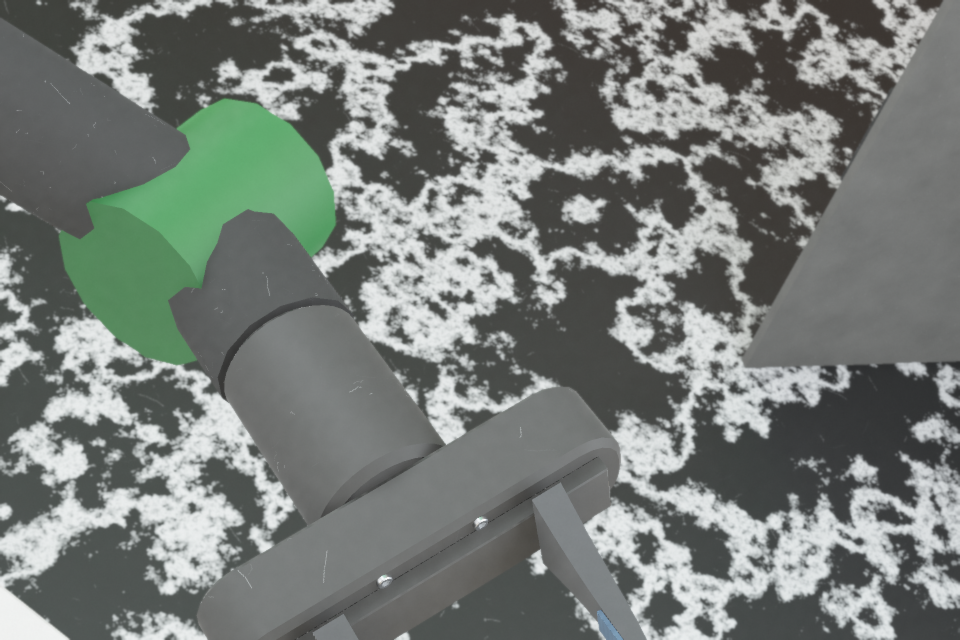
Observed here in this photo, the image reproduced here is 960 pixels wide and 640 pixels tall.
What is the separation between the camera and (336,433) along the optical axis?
498 millimetres

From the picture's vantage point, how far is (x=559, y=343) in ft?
6.350

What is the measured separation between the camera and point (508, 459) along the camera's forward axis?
49.2cm

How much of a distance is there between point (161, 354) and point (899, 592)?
139.7 centimetres

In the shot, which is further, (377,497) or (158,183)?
(158,183)

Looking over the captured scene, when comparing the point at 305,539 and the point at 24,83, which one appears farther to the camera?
the point at 24,83

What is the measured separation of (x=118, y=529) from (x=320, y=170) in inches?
44.12

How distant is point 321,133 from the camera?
2.076 metres

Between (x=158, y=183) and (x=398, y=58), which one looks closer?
(x=158, y=183)

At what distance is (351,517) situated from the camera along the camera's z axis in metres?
0.486

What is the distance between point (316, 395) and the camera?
50.7cm

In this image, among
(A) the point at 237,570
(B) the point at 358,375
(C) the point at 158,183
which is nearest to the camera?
(A) the point at 237,570

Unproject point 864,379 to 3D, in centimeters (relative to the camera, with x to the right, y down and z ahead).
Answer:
(48.5, 7.5, 201.6)

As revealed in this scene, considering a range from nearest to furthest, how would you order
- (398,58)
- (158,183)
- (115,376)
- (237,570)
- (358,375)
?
(237,570) < (358,375) < (158,183) < (115,376) < (398,58)

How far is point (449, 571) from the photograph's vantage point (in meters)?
0.483

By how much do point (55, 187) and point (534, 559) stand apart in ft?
4.050

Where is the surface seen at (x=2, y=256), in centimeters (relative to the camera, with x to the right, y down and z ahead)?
(-54.5, -7.2, 182.4)

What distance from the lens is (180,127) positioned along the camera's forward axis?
0.593m

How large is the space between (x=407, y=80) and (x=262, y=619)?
176.4 centimetres

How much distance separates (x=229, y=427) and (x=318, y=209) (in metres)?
1.186

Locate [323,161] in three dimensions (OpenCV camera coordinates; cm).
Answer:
(-20.0, -20.3, 204.4)

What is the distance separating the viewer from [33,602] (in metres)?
1.557

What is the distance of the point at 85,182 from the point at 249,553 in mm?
1144
